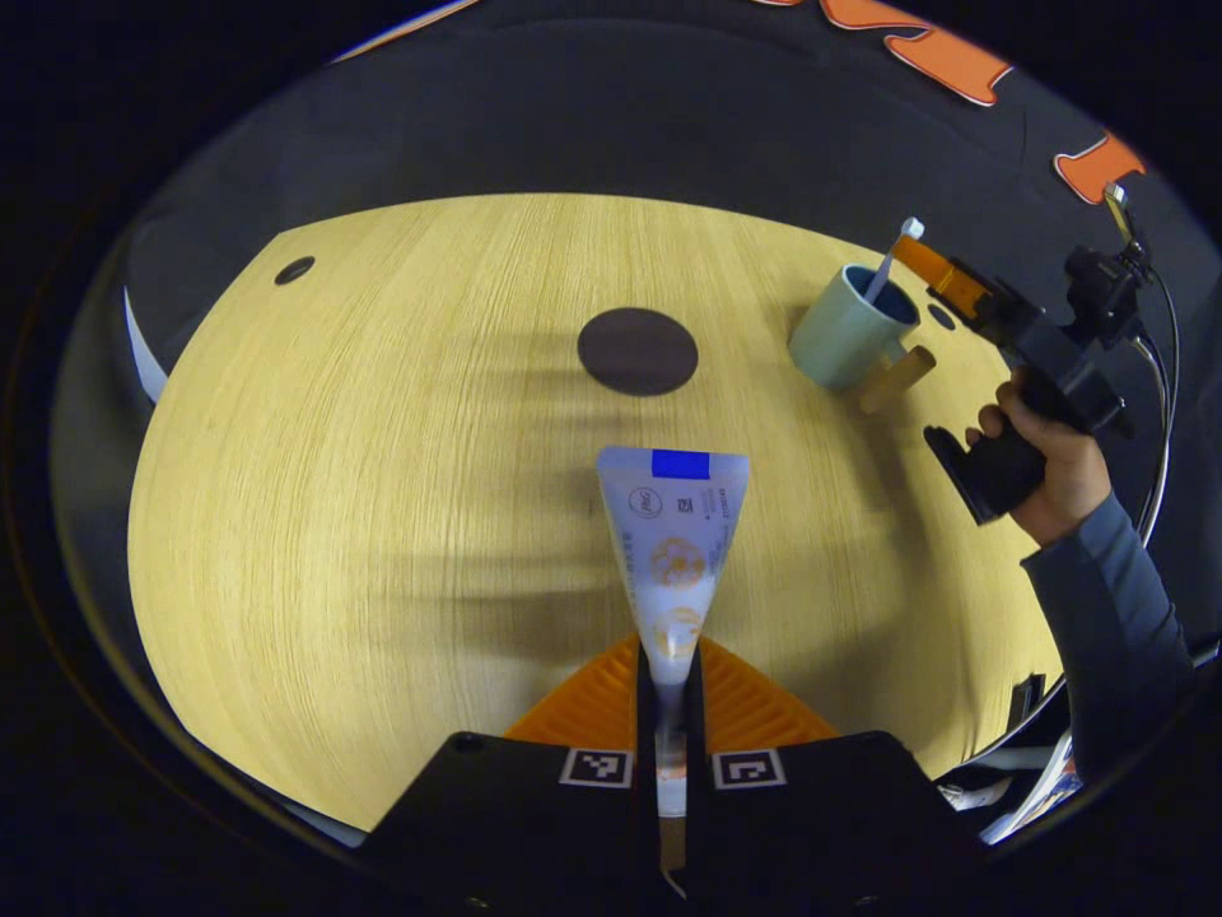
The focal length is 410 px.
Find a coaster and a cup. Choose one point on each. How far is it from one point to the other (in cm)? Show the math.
Coaster: pixel (638, 352), depth ~ 32.5 cm
Cup: pixel (845, 338), depth ~ 29.6 cm
Difference in the image plane ~ 17.1 cm
Depth difference = 32.5 - 29.6 = 2.9 cm
Distance = sqrt(difference in the image plane**2 + depth difference**2) = sqrt(17.1**2 + 2.9**2) = 17.3 cm
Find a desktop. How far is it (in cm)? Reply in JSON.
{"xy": [362, 510], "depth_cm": 21.8}
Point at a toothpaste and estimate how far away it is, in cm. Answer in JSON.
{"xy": [672, 548], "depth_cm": 12.3}
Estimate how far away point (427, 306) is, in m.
0.300
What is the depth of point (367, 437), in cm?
23.8
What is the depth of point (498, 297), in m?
0.322
